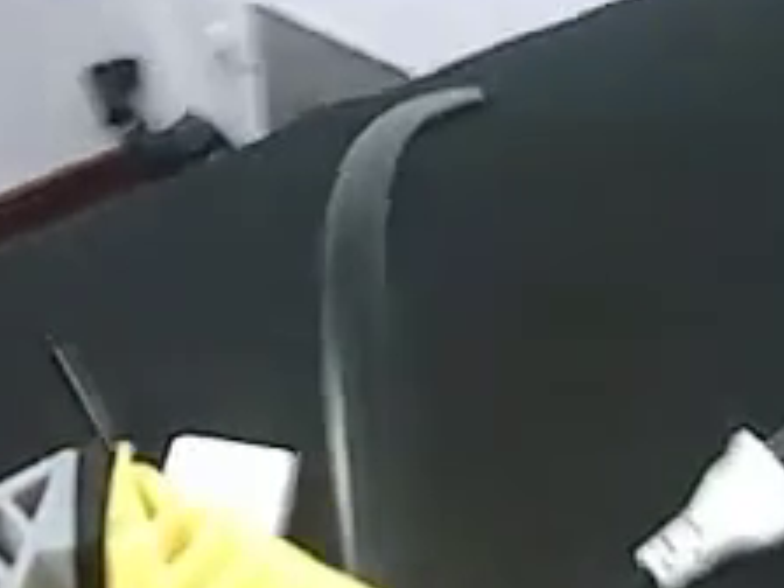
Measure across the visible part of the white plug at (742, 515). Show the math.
Real size ≈ 2.3 cm
Opposite edges: (700, 480), (777, 545)
Size in the image = sqrt((777 - 700)^2 + (545 - 480)^2) = 101 px
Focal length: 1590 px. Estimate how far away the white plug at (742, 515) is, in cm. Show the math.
Distance from the camera = focal length * real size / size in the image = 1590 * 2.3 / 101 = 36.2 cm
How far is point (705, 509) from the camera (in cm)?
35.9
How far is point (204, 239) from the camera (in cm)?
50.2
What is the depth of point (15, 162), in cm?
173.3
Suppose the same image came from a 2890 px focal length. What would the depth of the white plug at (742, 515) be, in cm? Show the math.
Distance from the camera = focal length * real size / size in the image = 2890 * 2.3 / 101 = 65.8 cm
